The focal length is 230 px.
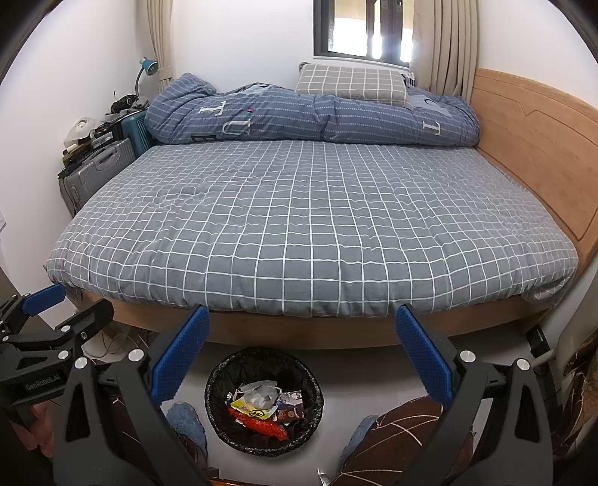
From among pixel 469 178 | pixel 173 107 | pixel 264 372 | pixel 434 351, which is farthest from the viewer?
pixel 173 107

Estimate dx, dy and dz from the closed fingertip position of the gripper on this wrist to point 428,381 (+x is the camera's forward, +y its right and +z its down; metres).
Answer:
(-0.059, 0.049, 0.019)

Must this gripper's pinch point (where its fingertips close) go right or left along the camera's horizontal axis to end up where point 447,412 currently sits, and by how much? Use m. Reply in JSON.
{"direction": "right", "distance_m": 0.041}

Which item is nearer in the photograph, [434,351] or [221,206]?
[434,351]

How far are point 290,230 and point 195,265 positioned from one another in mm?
206

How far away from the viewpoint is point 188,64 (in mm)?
1042

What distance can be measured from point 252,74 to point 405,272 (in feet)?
4.79

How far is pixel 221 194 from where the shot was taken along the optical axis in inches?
23.62

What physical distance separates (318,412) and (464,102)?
5.638 feet

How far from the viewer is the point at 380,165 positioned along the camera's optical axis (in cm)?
80.0

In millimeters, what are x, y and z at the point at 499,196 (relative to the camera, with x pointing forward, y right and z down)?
(643, 755, -183)

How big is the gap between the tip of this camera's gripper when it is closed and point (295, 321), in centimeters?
34.2

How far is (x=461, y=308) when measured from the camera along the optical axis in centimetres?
39.9

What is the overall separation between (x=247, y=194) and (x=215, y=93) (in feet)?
3.41

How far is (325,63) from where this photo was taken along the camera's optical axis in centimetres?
111.8

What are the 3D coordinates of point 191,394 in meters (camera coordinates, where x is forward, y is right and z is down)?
(0.627, -0.410, 0.547)

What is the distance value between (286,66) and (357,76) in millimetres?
467

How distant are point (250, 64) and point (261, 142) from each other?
68.1 cm

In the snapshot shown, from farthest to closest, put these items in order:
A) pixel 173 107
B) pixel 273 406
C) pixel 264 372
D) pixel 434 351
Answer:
1. pixel 173 107
2. pixel 264 372
3. pixel 273 406
4. pixel 434 351

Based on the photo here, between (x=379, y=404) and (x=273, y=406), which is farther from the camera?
(x=379, y=404)

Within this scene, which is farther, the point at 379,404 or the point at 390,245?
the point at 379,404

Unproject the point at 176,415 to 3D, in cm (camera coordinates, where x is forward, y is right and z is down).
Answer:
(51.8, -42.5, 57.2)

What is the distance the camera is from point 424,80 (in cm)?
106.3

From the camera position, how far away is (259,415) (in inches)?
18.32

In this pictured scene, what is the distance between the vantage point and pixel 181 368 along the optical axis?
0.08 m

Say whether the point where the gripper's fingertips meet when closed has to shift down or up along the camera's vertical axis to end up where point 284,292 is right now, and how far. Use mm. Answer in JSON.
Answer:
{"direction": "down", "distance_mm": 48}

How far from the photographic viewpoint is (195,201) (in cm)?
57.4
